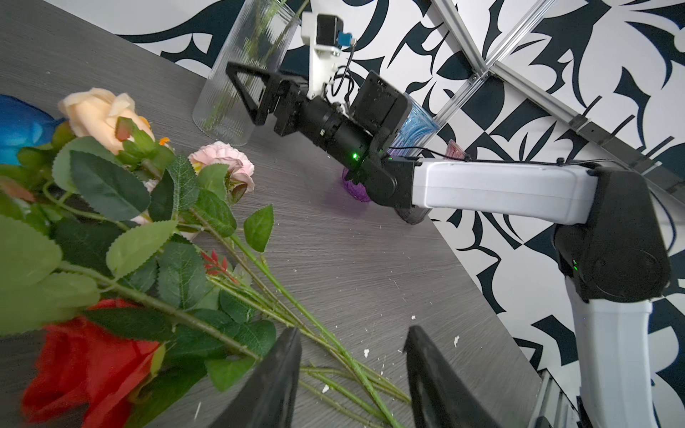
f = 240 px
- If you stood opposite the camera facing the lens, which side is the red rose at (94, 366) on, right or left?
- Right.
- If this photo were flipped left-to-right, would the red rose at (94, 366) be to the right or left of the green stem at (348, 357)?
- Right.
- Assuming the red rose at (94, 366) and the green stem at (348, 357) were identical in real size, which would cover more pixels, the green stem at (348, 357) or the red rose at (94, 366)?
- The red rose.
